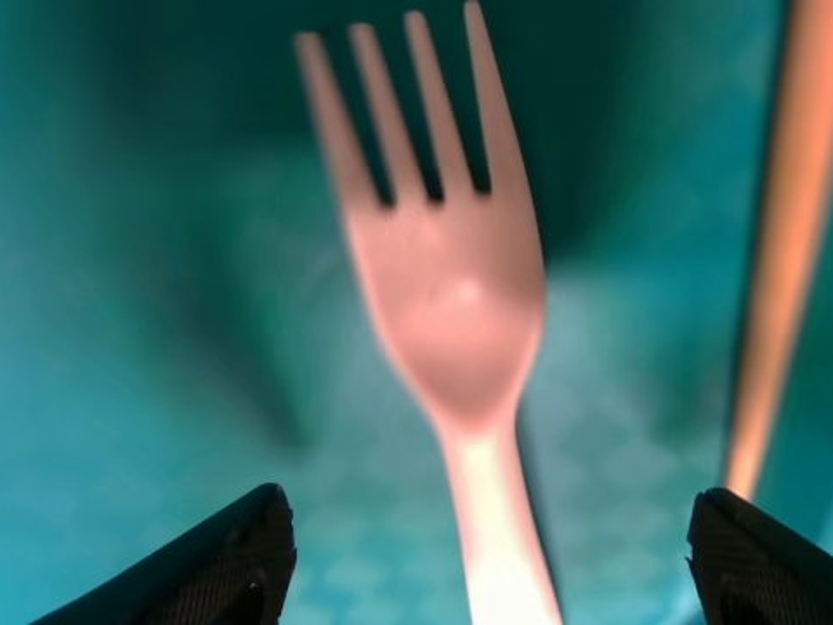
gripper translation to the white fork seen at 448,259	Left: 0.006 m / up: 0.044 m / forward: 0.005 m.
fingertips to the teal tray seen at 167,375 along approach axis	0.007 m.
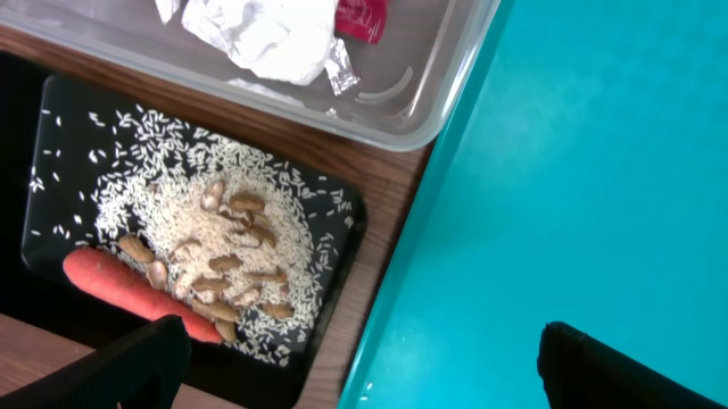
gripper translation to the black tray seen at 256,384	Left: 0.087 m / down: 0.186 m / forward: 0.130 m.
fingertips to the carrot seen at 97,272 along approach axis	0.156 m.
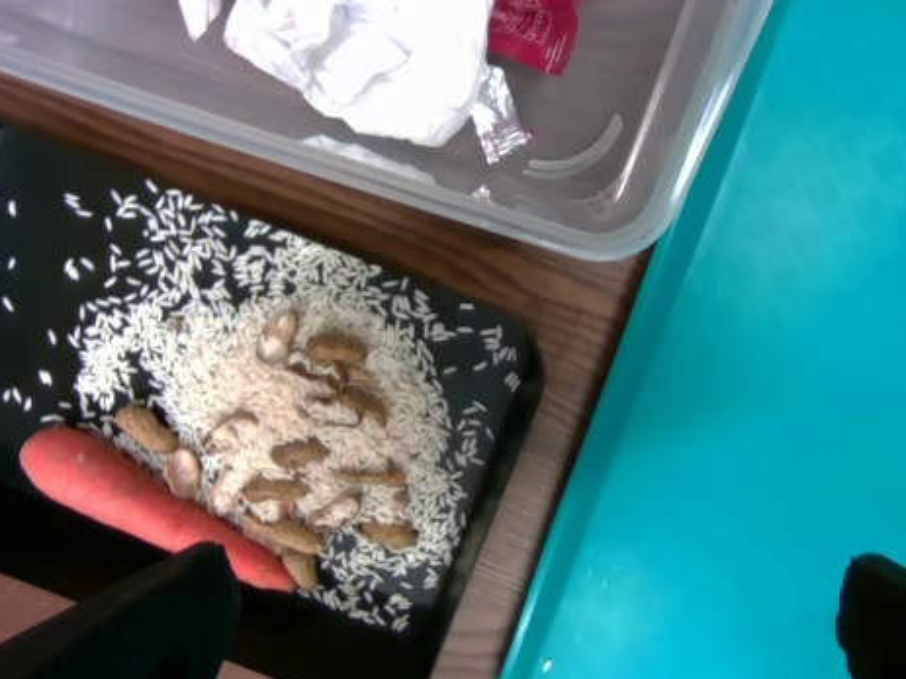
fingertips to the orange carrot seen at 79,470 along approach axis	0.156 m.
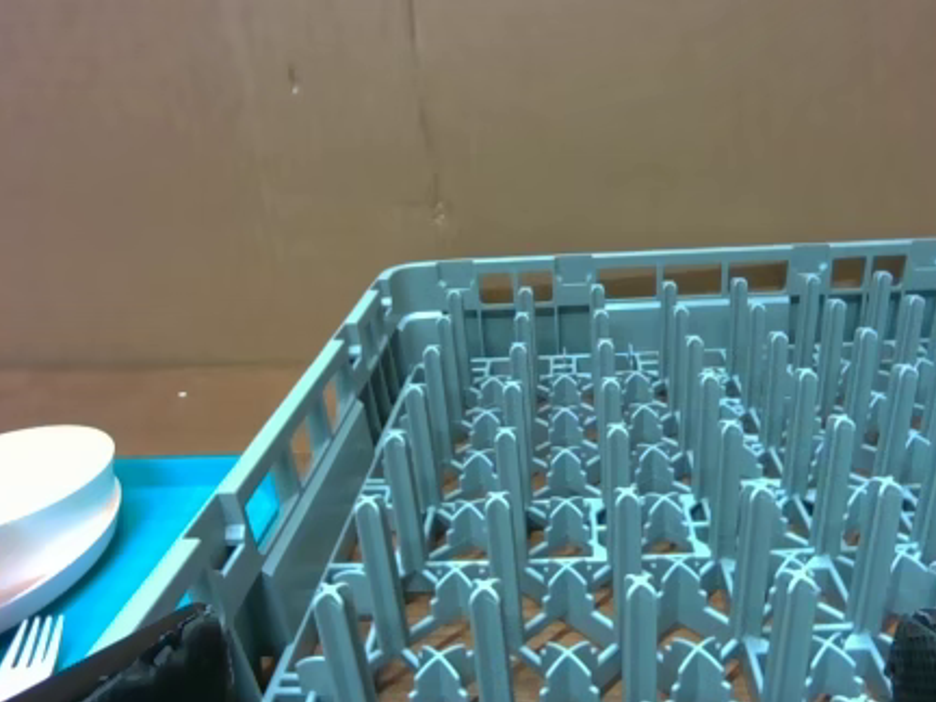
fingertips to the fork along approach axis	0.172 m.
